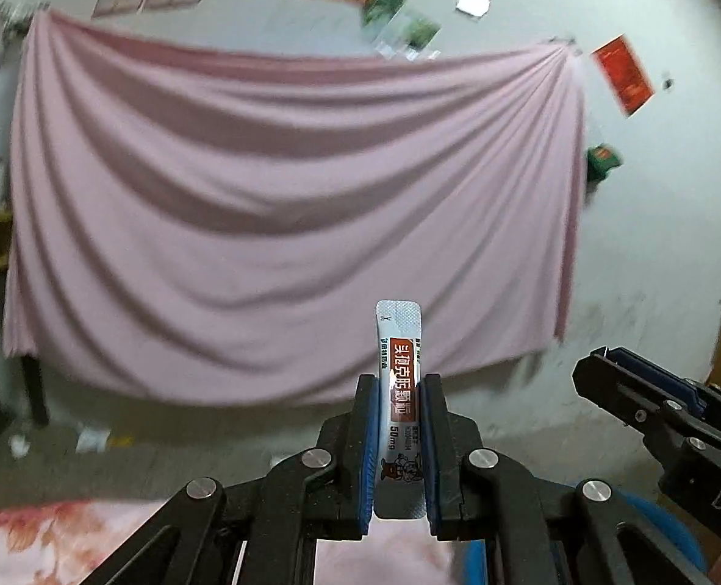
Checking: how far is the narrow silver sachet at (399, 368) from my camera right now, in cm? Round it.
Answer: 12 cm.
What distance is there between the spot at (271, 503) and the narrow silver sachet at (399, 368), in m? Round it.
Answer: 0.07 m.
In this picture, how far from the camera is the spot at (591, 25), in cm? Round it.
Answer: 107 cm.
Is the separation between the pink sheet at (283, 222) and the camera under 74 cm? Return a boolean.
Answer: False
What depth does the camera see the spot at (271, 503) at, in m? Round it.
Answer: 0.07 m.
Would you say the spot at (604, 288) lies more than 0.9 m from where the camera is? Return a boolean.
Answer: True
